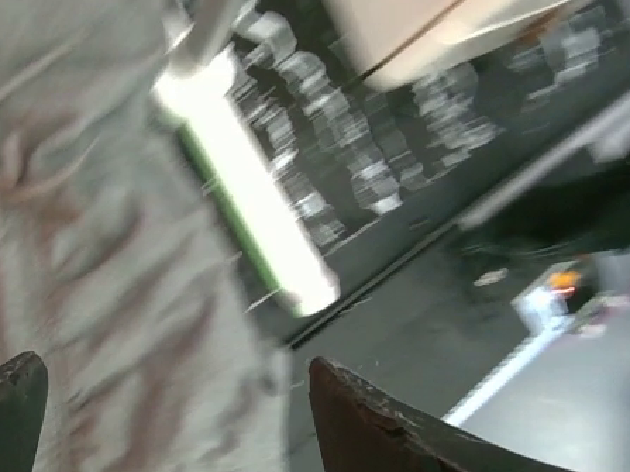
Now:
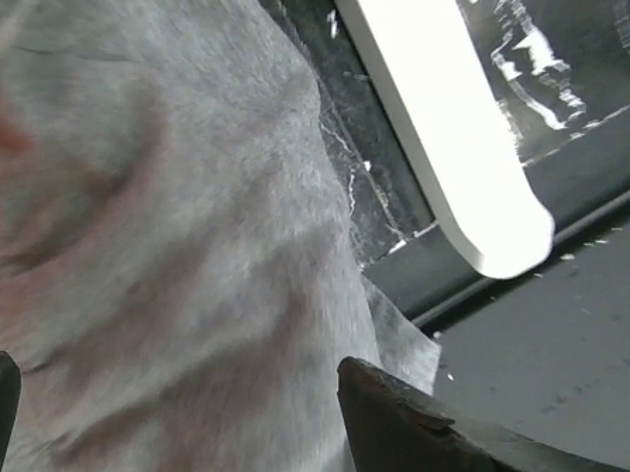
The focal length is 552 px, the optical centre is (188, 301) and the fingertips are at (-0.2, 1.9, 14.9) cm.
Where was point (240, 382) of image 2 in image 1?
[182, 345]
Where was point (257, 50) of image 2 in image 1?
[177, 189]
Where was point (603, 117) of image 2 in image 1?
[356, 232]
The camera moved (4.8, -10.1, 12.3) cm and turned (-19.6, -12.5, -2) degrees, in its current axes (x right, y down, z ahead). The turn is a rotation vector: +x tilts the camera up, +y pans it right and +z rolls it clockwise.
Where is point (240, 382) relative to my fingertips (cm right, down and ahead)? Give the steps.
Same point in image 1: (182, 345)
Lens distortion: small
Corrected for the turn = (182, 345) rotated by (19.6, 12.5, 2) degrees = (309, 153)
Shift in y = 153 - 382 = -229 px
Pixels from centre = 153 - 301 = -148 px
Depth = (focal length * move down - pixels from centre * move ahead) / shift = (552 * (-10.1) - (-148) * 12.3) / (-229) = (-5575.2 - (-1820.4)) / (-229) = -3754.8 / (-229) = 16.4 cm
Right of the camera = (x - centre x) * depth / focal length = (240 - 188) * 16.4 / 552 = 1.5 cm
Down from the camera = (y - centre y) * depth / focal length = (382 - 301) * 16.4 / 552 = 2.4 cm
Offset = (right, down, depth) - fingertips = (1.5, 2.4, 16.4) - (-0.2, 1.9, 14.9) = (1.7, 0.5, 1.5) cm
Between the fingers? maybe
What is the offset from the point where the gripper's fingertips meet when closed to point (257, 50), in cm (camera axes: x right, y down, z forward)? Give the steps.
Same point in image 1: (177, 189)
Lens distortion: small
Corrected for the turn = (177, 189) rotated by (19.6, 12.5, 2) degrees = (316, -36)
Shift in y = -36 - 50 = -86 px
Pixels from centre = -36 - 301 = -337 px
Depth = (focal length * move down - pixels from centre * move ahead) / shift = (552 * (-10.1) - (-337) * 12.3) / (-86) = (-5575.2 - (-4145.1)) / (-86) = -1430.1 / (-86) = 16.6 cm
Right of the camera = (x - centre x) * depth / focal length = (257 - 188) * 16.6 / 552 = 2.1 cm
Down from the camera = (y - centre y) * depth / focal length = (50 - 301) * 16.6 / 552 = -7.5 cm
Offset = (right, down, depth) - fingertips = (2.1, -7.5, 16.6) - (-0.2, 1.9, 14.9) = (2.3, -9.4, 1.7) cm
Between the fingers? no
